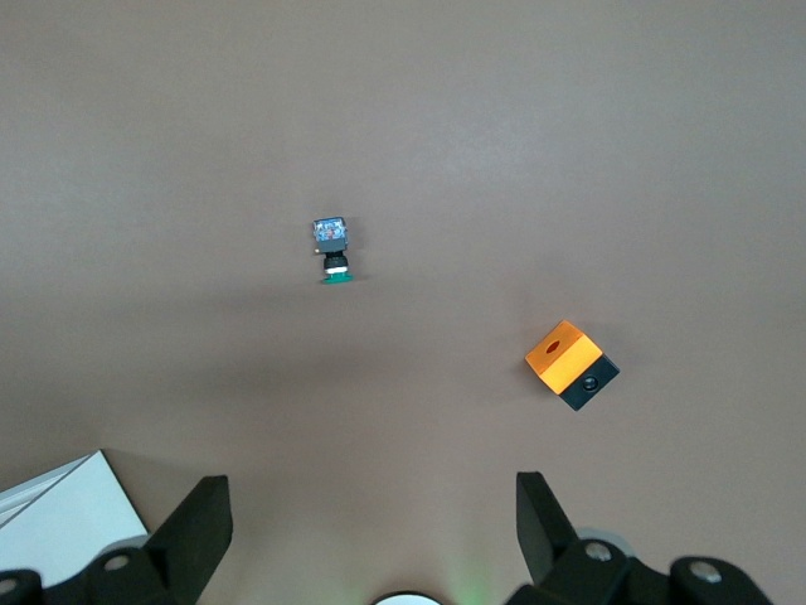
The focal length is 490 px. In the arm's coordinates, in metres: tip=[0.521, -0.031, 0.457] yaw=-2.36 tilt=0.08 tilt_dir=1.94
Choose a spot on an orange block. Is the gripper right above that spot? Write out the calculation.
Orange block: at (567, 352)
Going straight down, the gripper lands at: (404, 284)
Offset right in the image ≈ 0.188 m
Offset up in the image ≈ -0.071 m
Image right, in the arm's axes = (cos(yaw), sin(yaw)) = (cos(-2.36), sin(-2.36)) = (-0.710, -0.704)
Image up, in the arm's axes = (-sin(yaw), cos(yaw)) = (0.704, -0.710)
Move = offset right * image right + offset up * image up = 0.188 * (-0.710, -0.704) + (-0.071) * (0.704, -0.710) = (-0.183, -0.082) m
Target = tip + move = (0.521, -0.031) + (-0.183, -0.082) = (0.338, -0.113) m
Length of the move = sqrt((-0.183)^2 + (-0.082)^2) = 0.201 m
Lined up (within 0.02 m)? 0.201 >= 0.02, so no
